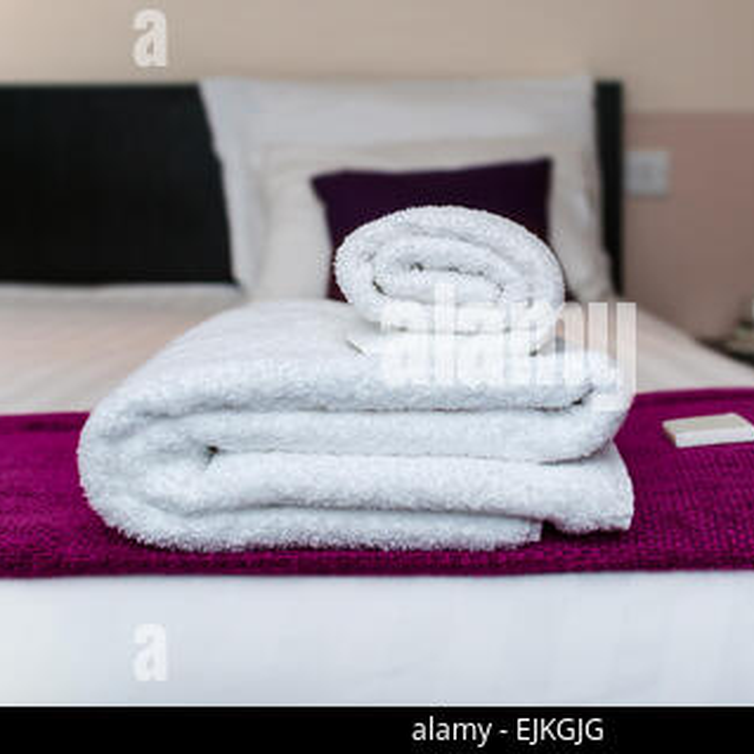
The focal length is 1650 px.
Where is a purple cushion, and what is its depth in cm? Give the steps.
Pixel: (433, 190)
Opposite edges: (325, 206), (549, 185)
Size in pixels = sqrt((549 - 325)^2 + (206 - 185)^2) = 225 px
Real size ≈ 32.6 cm
Depth = focal length * real size / size in pixels = 1650 * 32.6 / 225 = 239.1 cm
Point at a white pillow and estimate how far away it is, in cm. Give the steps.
Pixel: (372, 124)
Opposite edges: (221, 152), (589, 86)
Size in pixels = sqrt((589 - 221)^2 + (152 - 86)^2) = 374 px
Real size ≈ 60.8 cm
Depth = focal length * real size / size in pixels = 1650 * 60.8 / 374 = 268.2 cm
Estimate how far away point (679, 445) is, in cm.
151.6
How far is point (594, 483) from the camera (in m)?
1.286
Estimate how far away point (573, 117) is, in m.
2.755
